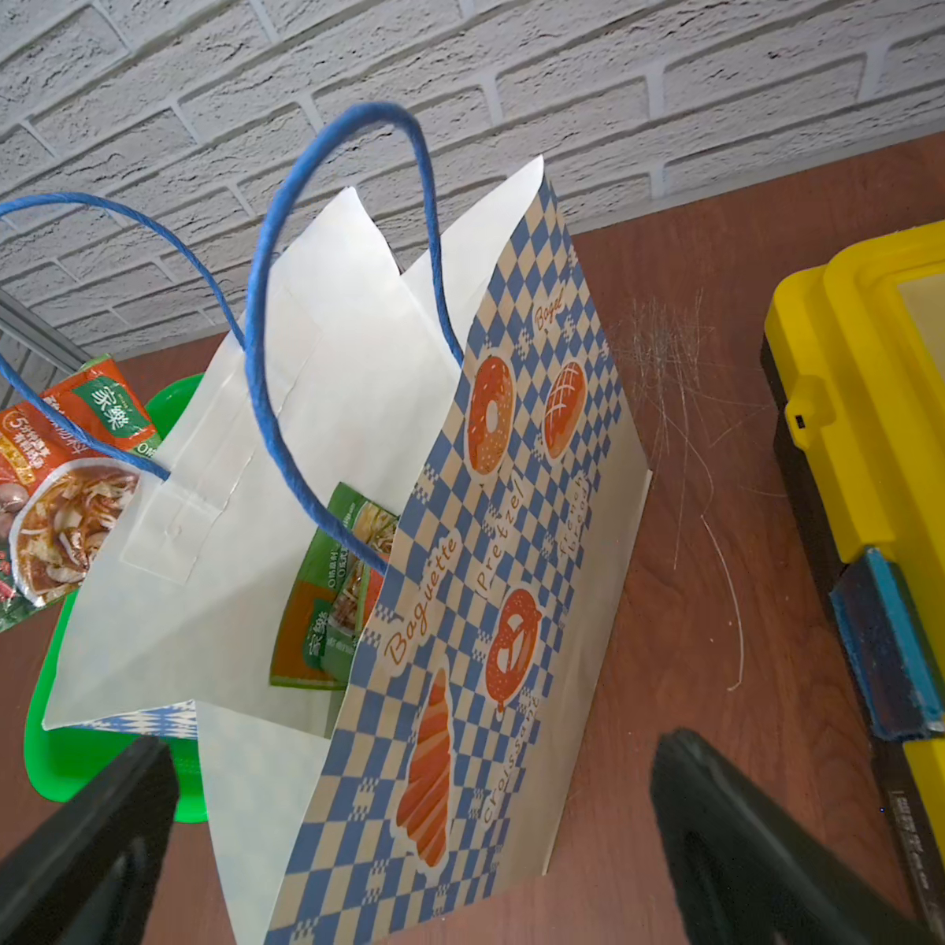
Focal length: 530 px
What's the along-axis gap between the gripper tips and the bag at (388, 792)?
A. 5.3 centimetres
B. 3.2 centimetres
A
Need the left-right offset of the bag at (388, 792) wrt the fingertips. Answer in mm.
12 millimetres left
